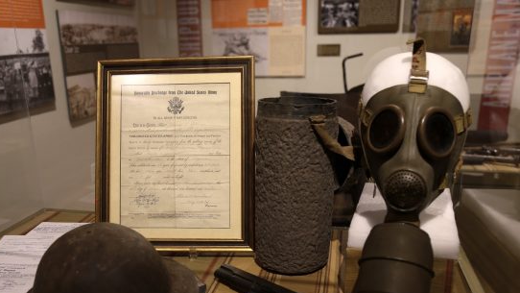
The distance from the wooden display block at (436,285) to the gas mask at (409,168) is 19.3 centimeters.
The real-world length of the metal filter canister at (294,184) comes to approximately 28.7 centimeters.
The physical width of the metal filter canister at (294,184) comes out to 13.3 centimeters.
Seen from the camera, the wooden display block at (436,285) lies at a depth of 97.1 centimeters.
